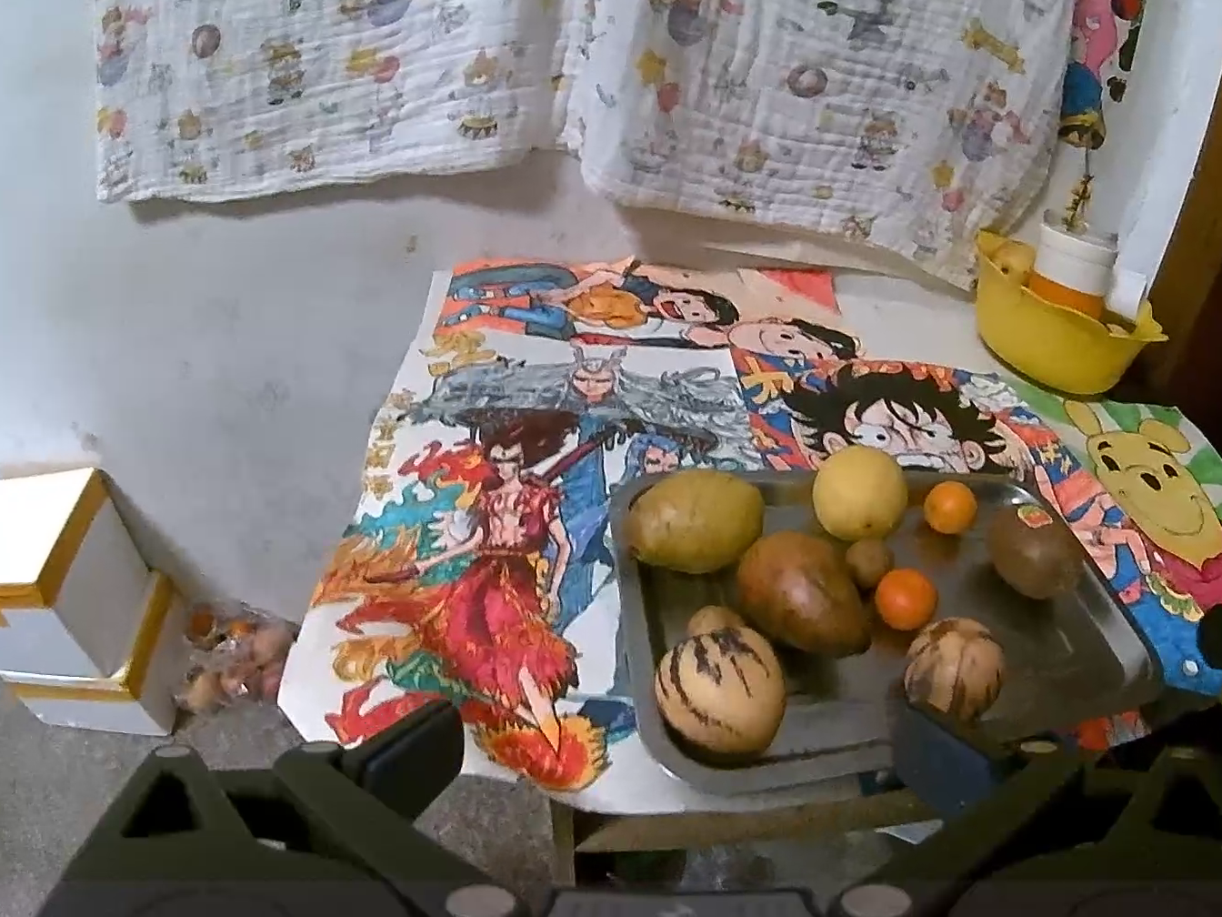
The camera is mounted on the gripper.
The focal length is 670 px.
**If a person looks straight into the lens, is the yellow-green mango near (696, 521) on their right side relative to the stickered kiwi?**
yes

**Spin the picture half a turn in its own plane. Which side of the stickered kiwi is the yellow-green mango near (696, 521) on then, left or right?**
right

